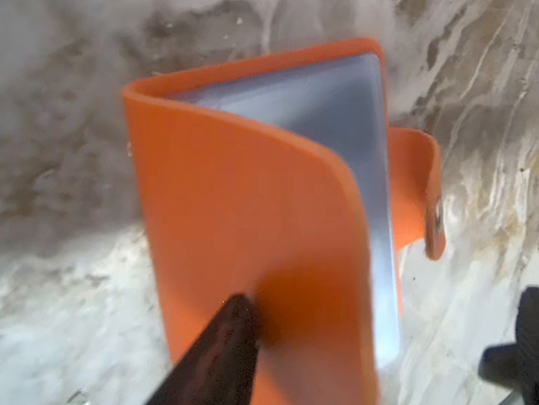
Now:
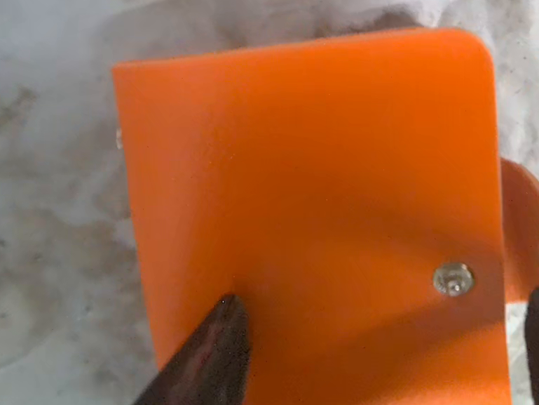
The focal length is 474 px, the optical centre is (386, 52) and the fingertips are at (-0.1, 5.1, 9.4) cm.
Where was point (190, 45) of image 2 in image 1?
[18, 23]
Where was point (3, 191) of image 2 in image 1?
out of view
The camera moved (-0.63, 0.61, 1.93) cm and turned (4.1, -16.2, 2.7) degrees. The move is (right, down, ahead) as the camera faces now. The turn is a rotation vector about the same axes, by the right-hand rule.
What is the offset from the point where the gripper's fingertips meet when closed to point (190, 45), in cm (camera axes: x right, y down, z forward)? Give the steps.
Same point in image 1: (18, 23)
Lens distortion: small
Without the rotation = (18, 23) rotated by (-4.1, 16.2, -2.7) degrees = (198, 71)
Disparity in y = 71 - 45 = 26 px
Pixels from centre = 71 - 52 = 19 px
Depth = (focal length * move down - pixels from centre * move ahead) / disparity = (474 * 0.61 - 19 * 1.93) / 26 = (289.14 - 36.67) / 26 = 252.47 / 26 = 9.7 cm
Right of the camera = (x - centre x) * depth / focal length = (190 - 386) * 9.7 / 474 = -4.0 cm
Down from the camera = (y - centre y) * depth / focal length = (45 - 52) * 9.7 / 474 = -0.1 cm
From the fingertips = (right, down, depth) - fingertips = (-4.0, -0.1, 9.7) - (-0.1, 5.1, 9.4) = (-3.9, -5.2, 0.3) cm
Would the fingertips close on that exact spot? no
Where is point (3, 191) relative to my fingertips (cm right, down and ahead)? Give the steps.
Same point in image 1: out of view, so can't triangulate
Estimated depth ≈ 9.6 cm
Right of the camera ≈ -7.8 cm
Down from the camera ≈ 2.6 cm
From the fingertips = (right, down, depth) - fingertips = (-7.8, 2.6, 9.6) - (-0.1, 5.1, 9.4) = (-7.7, -2.5, 0.2) cm
Would the fingertips close on that exact spot? no
